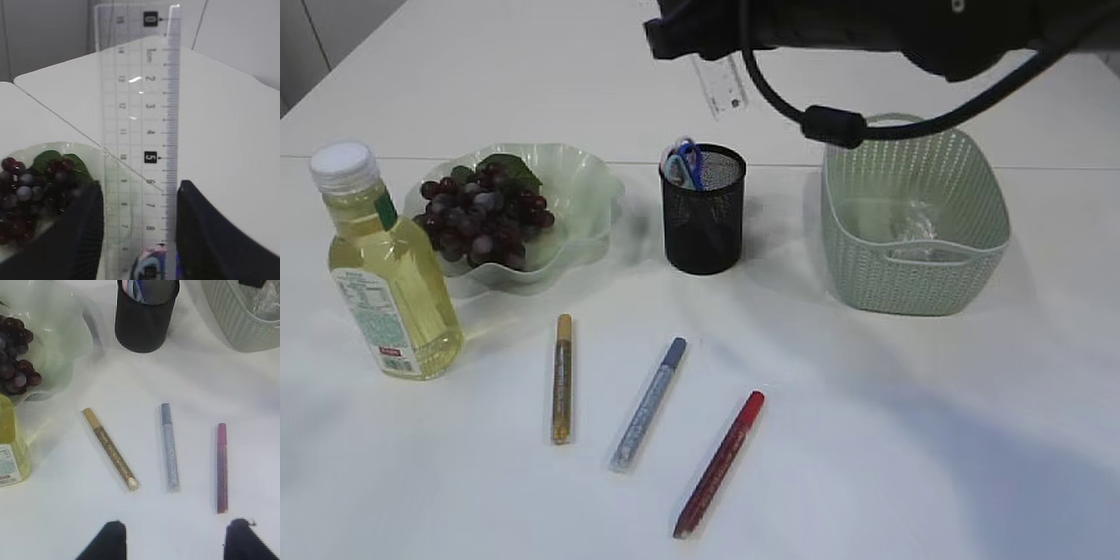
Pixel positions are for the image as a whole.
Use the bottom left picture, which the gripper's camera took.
Operator: What is the remaining forward travel for the fingers to reach the glue sticks at (168,457), in inches?
Robot: 15.7
